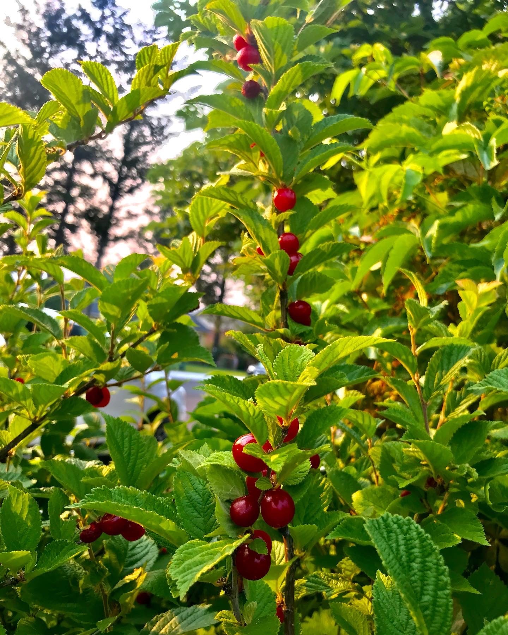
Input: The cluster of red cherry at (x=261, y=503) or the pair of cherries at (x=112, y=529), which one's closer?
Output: The cluster of red cherry.
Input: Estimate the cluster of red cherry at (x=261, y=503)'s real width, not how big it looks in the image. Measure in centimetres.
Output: 2.0 cm.
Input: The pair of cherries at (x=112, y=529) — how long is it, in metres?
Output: 0.028 m.
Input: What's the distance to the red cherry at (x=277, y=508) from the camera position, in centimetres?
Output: 19.6 cm.
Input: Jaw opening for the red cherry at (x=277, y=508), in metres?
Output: 0.012 m.
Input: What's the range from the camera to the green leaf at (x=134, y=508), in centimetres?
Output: 18.1 cm.
